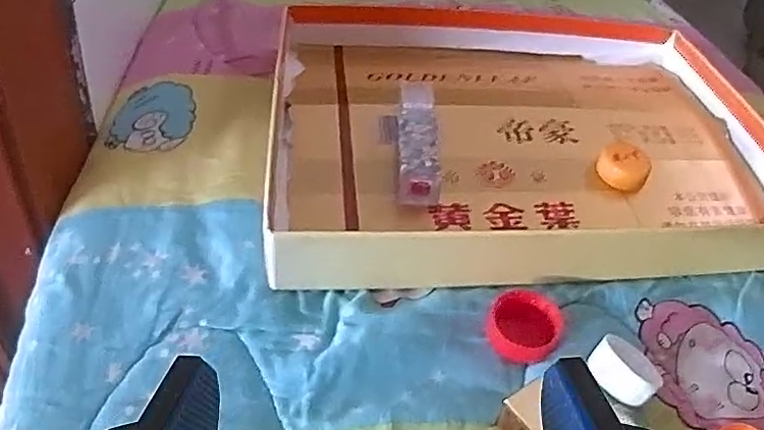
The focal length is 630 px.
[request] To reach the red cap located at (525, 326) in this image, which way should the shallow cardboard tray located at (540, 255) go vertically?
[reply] down
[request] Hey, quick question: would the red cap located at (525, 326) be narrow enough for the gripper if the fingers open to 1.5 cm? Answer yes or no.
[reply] no
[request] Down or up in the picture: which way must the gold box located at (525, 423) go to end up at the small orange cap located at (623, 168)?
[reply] up
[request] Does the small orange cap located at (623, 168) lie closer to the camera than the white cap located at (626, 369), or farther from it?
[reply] farther
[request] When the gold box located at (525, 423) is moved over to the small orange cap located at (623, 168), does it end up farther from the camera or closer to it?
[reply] farther
